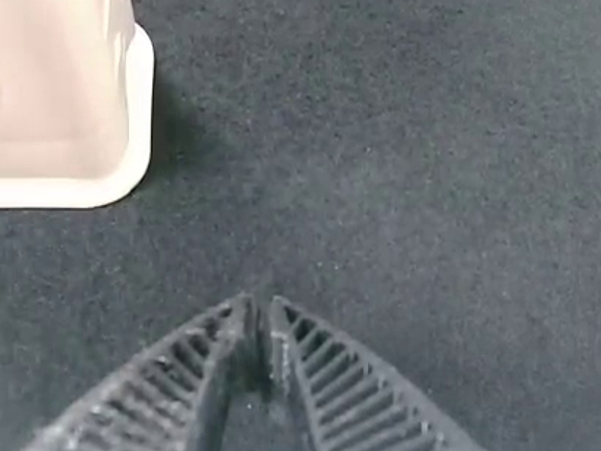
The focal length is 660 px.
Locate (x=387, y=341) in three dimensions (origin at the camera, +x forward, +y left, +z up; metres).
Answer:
(0.188, -0.024, -0.033)

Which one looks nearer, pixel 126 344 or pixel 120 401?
pixel 120 401

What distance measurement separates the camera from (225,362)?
0.114 metres

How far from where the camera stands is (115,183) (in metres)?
0.194

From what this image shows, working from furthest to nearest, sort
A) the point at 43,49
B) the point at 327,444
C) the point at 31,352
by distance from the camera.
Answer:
the point at 31,352 → the point at 43,49 → the point at 327,444

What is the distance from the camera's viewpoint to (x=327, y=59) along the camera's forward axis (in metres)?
0.222

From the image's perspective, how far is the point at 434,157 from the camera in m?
0.211

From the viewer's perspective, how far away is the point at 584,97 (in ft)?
0.735

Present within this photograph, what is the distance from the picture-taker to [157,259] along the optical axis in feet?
0.630

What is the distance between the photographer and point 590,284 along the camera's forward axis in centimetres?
19.9

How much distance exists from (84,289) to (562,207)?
0.477 ft

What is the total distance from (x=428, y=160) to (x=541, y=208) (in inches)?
1.48

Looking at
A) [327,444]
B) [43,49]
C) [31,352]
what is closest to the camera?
[327,444]

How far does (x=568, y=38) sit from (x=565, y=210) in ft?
0.218

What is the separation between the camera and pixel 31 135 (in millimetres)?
165

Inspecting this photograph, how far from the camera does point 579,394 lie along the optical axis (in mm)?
187

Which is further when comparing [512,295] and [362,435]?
[512,295]

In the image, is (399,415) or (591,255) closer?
(399,415)

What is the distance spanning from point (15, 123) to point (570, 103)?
0.172 meters

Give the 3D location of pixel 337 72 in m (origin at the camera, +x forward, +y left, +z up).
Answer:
(0.221, -0.012, 0.051)

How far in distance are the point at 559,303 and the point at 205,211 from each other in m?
0.107

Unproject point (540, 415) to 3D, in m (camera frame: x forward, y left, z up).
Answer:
(0.184, -0.065, -0.052)
